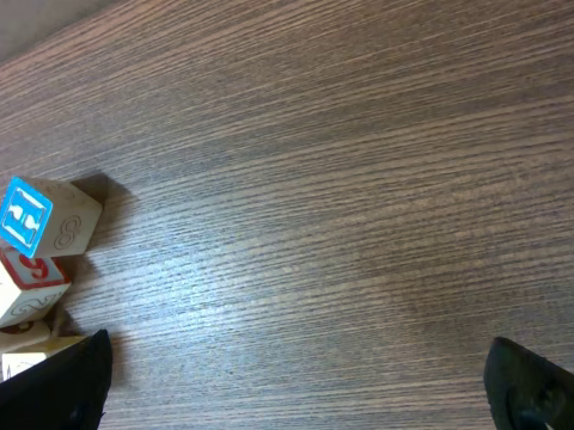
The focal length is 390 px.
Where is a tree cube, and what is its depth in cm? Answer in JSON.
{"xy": [48, 215], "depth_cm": 17.7}
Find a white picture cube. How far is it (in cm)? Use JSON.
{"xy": [24, 352], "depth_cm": 17.9}
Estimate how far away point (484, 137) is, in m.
0.150
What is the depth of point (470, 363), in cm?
14.9
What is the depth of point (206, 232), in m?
0.185
